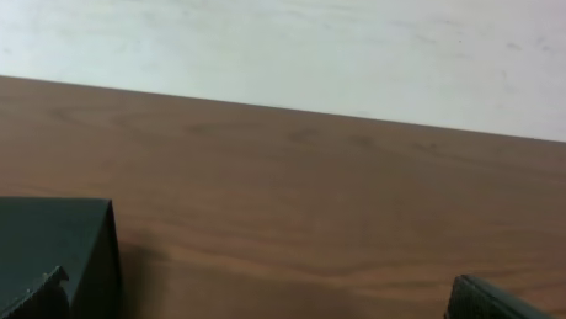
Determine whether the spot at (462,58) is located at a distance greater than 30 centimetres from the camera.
yes
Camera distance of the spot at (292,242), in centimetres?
about 36 centimetres
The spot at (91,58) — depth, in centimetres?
about 60 centimetres
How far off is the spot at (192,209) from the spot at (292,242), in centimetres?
about 10 centimetres
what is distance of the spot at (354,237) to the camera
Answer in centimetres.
about 38 centimetres
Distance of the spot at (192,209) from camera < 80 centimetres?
yes
